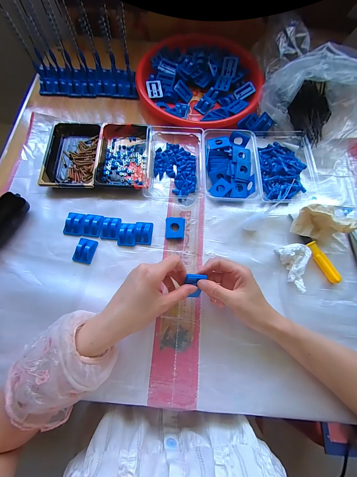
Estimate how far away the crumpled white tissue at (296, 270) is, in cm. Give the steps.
Edges: (284, 245), (305, 292)
Actual size ≈ 9.0 cm
Size in pixels = √((305 - 284)² + (292 - 245)²) = 51 px
Focal length ≈ 200 px
Distance from the camera = focal length × actual size / size in pixels = 200 × 9.0 / 51 = 35.3 cm
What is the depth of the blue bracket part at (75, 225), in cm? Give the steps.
Edges: (76, 213), (72, 235)
Actual size ≈ 4.3 cm
Size in pixels = √((76 - 72)² + (235 - 213)²) = 22 px
Distance from the camera = focal length × actual size / size in pixels = 200 × 4.3 / 22 = 39.1 cm
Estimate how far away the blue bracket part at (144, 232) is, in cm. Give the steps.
Edges: (144, 222), (144, 245)
Actual size ≈ 4.4 cm
Size in pixels = 245 - 222 = 23 px
Distance from the camera = focal length × actual size / size in pixels = 200 × 4.4 / 23 = 38.3 cm
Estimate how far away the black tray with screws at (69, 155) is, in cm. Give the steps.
Edges: (69, 123), (69, 188)
Actual size ≈ 13.6 cm
Size in pixels = 188 - 123 = 65 px
Distance from the camera = focal length × actual size / size in pixels = 200 × 13.6 / 65 = 41.8 cm
